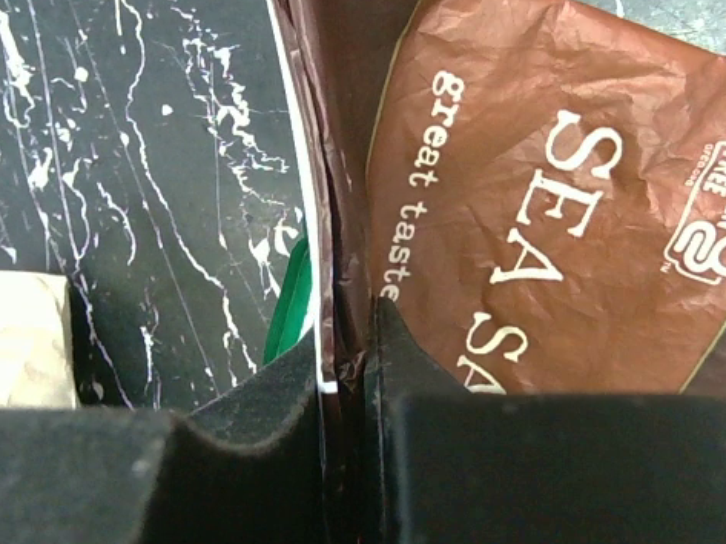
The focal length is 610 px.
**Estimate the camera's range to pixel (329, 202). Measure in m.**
0.11 m

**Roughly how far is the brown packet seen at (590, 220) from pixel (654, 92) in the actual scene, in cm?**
4 cm

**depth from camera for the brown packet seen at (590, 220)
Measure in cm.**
16 cm

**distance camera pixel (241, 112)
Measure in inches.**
10 in

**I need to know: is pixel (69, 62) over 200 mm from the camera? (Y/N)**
Y

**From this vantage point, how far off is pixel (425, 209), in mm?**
162 mm

